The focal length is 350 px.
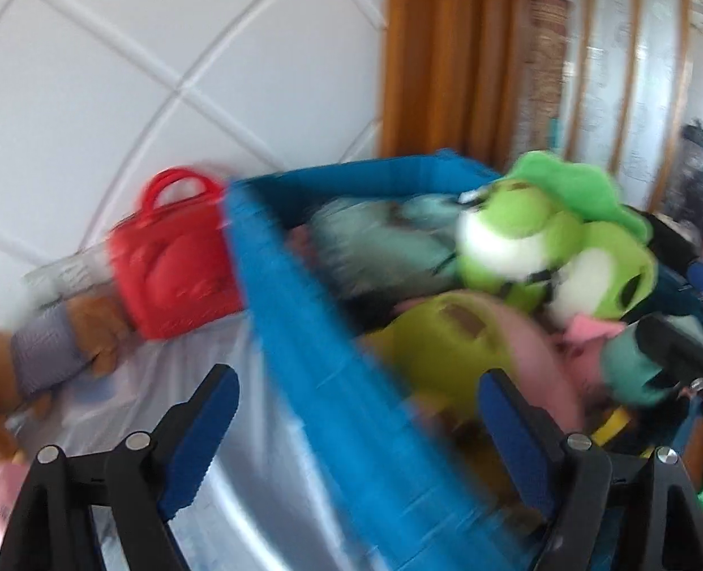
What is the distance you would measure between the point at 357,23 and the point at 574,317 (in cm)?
73.6

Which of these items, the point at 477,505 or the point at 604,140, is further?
the point at 604,140

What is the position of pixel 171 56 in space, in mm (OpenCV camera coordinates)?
(-320, -401, 456)

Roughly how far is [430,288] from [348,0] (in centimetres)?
66.8

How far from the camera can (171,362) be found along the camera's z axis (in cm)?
55.6

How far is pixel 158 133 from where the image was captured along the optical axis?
1.714 ft

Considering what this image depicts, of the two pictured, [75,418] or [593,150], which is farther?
[593,150]

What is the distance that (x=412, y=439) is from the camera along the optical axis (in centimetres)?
16.0

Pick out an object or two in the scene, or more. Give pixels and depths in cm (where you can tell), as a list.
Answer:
- red plastic handbag-shaped case (175, 262): 51.6 cm
- white tablecloth (221, 460)
- blue plastic crate (322, 347): 22.4 cm
- pale teal stuffed toy (385, 245): 38.5 cm
- floppy green hat (578, 188): 29.1 cm
- striped shirt (28, 364)

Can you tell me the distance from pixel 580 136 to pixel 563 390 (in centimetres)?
138.5

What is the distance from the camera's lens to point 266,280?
302 mm

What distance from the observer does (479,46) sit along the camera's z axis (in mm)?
674

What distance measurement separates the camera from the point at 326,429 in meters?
0.240

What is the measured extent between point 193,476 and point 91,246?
0.666m

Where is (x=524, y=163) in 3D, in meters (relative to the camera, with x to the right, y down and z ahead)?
(0.195, -0.136, 0.341)

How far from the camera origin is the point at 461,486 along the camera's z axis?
0.136 meters

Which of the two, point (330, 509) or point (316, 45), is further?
point (316, 45)

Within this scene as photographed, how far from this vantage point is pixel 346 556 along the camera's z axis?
32.3 cm
